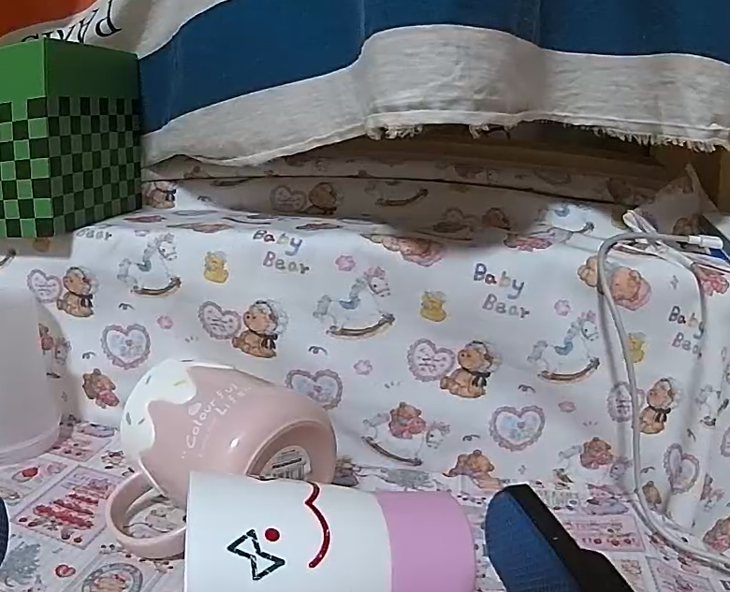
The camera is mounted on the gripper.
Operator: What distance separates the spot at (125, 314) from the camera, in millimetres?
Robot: About 361 mm.
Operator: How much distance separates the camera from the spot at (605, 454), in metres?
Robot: About 0.350 m.
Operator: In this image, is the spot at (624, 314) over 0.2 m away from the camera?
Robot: Yes.
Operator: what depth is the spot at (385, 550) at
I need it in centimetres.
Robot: About 18.9 cm.
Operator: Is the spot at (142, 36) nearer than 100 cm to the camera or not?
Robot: Yes.
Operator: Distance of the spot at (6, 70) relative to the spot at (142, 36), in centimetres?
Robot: About 13.3 cm.
